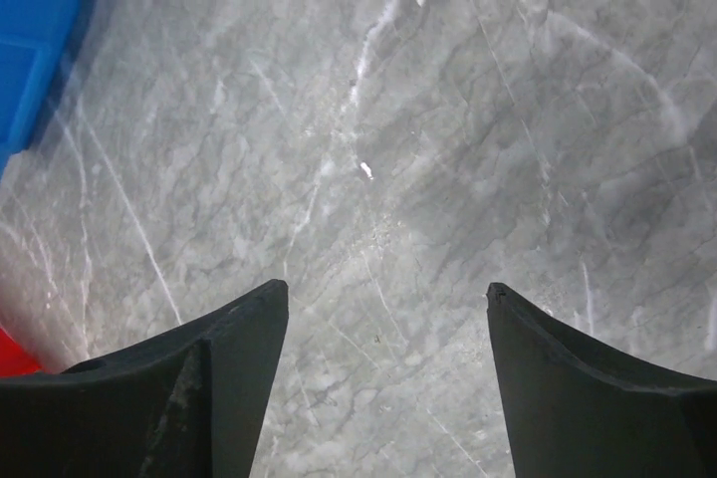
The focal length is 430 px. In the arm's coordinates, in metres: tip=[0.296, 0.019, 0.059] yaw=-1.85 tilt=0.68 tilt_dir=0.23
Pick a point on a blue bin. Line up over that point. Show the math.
Blue bin: pixel (20, 27)
Spot straight below the gripper: (431, 249)
Offset right in the image ≈ -0.181 m
Offset up in the image ≈ 0.097 m
Image right, in the arm's axes = (cos(yaw), sin(yaw)) = (cos(-1.85), sin(-1.85)) = (-0.276, -0.961)
Image up, in the arm's axes = (-sin(yaw), cos(yaw)) = (0.961, -0.276)
Move = offset right × image right + offset up × image up = -0.181 × (-0.276, -0.961) + 0.097 × (0.961, -0.276) = (0.143, 0.147) m
Goal = tip + move = (0.296, 0.019) + (0.143, 0.147) = (0.439, 0.166) m
Distance to move = √(0.143² + 0.147²) = 0.205 m
Lined up to begin with (within 0.02 m)? 0.205 ≥ 0.02, so no
